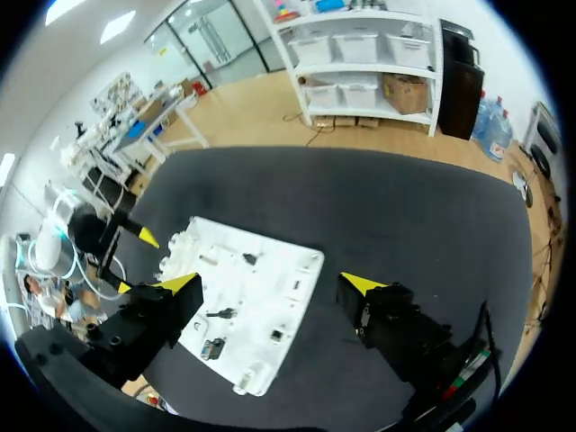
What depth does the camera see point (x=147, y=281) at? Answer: Roughly 14.8 inches from the viewpoint.
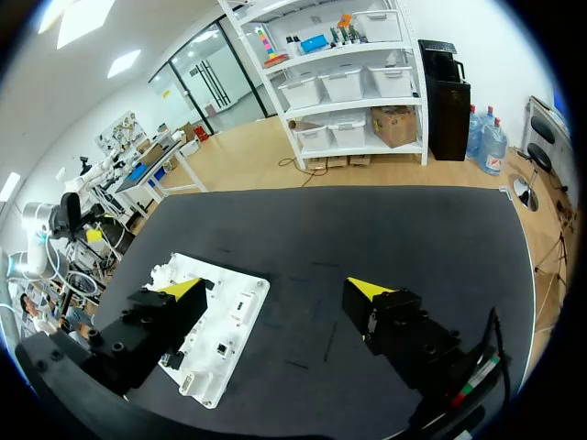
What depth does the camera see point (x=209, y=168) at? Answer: Roughly 100.9 inches from the viewpoint.
